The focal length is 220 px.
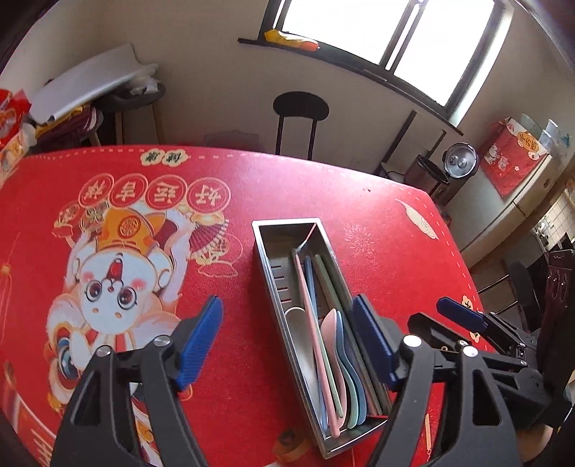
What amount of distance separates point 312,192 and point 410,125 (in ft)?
3.899

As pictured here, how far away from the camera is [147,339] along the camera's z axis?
0.191 m

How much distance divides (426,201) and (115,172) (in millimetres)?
763

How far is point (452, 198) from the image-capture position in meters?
1.486

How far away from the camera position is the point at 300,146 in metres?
1.193

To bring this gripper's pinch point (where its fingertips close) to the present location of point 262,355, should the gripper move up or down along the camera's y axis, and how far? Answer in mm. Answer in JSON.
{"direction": "down", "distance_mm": 94}

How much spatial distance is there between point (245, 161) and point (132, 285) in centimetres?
30.3

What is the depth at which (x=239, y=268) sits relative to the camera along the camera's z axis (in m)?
0.277

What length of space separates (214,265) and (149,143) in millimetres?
1055

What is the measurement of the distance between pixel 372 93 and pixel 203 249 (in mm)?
1184

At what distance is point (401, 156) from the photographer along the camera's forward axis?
4.275 ft

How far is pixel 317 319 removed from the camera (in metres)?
0.244

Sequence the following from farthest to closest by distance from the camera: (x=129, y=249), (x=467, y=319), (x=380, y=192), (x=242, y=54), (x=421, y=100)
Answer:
(x=421, y=100), (x=242, y=54), (x=380, y=192), (x=129, y=249), (x=467, y=319)

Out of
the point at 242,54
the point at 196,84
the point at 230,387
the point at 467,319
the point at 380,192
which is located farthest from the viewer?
the point at 196,84

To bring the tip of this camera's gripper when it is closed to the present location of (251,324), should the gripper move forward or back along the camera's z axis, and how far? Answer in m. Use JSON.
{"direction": "forward", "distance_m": 0.108}

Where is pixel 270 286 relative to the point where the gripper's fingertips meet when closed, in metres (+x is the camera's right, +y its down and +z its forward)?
(-0.016, 0.015, 0.100)

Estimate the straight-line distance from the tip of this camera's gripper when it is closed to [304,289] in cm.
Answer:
13.9

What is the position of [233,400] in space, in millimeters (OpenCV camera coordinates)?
(-55, 168, 181)

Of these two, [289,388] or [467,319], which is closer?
[467,319]

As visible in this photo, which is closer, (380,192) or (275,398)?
(275,398)

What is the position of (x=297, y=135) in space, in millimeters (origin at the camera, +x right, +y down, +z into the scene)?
(64, -573, 1131)

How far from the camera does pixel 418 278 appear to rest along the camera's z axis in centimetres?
35.4

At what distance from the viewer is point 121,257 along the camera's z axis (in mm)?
233

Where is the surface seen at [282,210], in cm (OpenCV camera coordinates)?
(-0.6, -4.7, 35.8)

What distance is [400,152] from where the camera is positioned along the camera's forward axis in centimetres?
127.7

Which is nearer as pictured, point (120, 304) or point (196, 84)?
point (120, 304)

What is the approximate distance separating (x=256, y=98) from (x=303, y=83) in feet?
0.814
